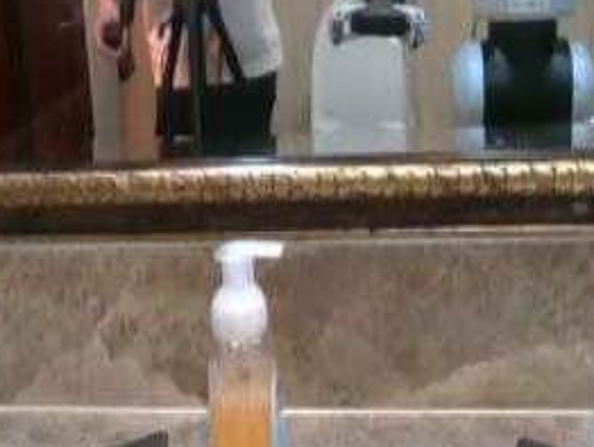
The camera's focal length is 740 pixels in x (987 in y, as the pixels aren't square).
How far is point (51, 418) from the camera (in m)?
0.645
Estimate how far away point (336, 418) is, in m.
0.623
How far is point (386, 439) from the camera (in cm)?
59.7
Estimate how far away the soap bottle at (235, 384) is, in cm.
52.7
